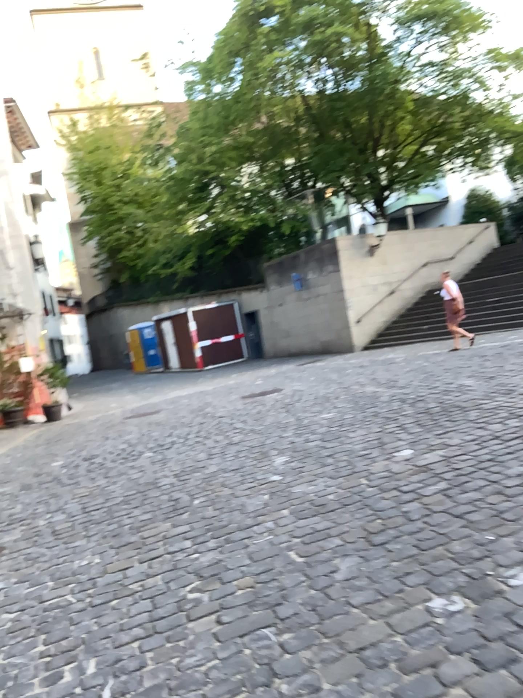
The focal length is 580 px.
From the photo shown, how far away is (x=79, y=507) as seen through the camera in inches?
186

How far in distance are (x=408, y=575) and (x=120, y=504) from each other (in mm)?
2653

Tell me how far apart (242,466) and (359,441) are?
1019 millimetres

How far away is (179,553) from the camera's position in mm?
3316

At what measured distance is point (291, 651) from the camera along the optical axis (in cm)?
219

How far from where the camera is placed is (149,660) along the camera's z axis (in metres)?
2.33

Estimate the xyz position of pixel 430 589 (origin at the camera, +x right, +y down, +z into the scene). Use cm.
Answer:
(70, 102, 240)

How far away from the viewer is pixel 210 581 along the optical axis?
9.49ft

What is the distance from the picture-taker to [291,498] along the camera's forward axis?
3.88m

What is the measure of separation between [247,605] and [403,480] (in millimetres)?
1581

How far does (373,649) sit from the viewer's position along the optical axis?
2102mm

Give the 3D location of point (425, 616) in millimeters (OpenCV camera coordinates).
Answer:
(628, 1047, 2225)

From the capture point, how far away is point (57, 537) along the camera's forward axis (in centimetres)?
411

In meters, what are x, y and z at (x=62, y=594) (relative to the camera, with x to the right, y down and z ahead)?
(-1.05, 1.35, 3.11)

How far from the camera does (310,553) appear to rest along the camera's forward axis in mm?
2975
